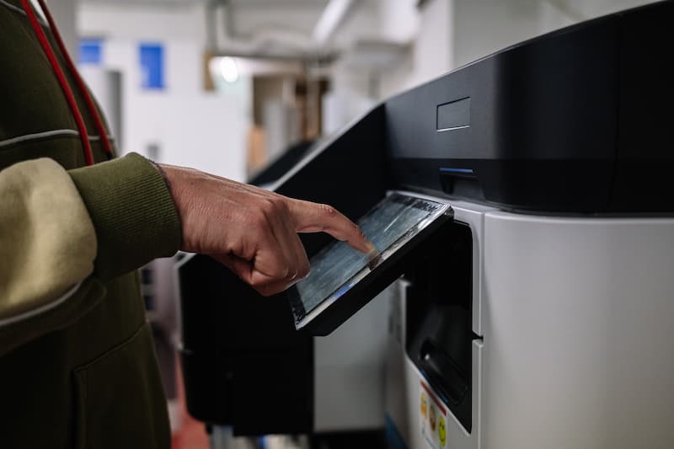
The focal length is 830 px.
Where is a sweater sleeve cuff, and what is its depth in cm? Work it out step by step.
Position in the image: (129, 214)
Edge pixels: (114, 160), (142, 264)
Size in pixels = √((142 − 114)² + (264 − 160)²) = 108 px
Actual size ≈ 8.9 cm
Depth = focal length × actual size ÷ size in pixels = 830 × 8.9 ÷ 108 = 68.4 cm
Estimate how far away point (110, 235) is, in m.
0.67
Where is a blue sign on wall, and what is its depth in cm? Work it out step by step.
Position in the image: (152, 66)
Edge pixels: (150, 44), (153, 88)
Size in pixels = √((153 − 150)² + (88 − 44)²) = 44 px
Actual size ≈ 25.7 cm
Depth = focal length × actual size ÷ size in pixels = 830 × 25.7 ÷ 44 = 484.8 cm
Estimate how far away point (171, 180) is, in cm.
71.0
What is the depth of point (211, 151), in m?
4.55
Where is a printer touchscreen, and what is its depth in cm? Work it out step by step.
Position in the image: (359, 264)
Edge pixels: (293, 310), (430, 200)
Size in pixels = √((430 − 293)² + (310 − 200)²) = 176 px
Actual size ≈ 17.5 cm
Depth = focal length × actual size ÷ size in pixels = 830 × 17.5 ÷ 176 = 82.5 cm
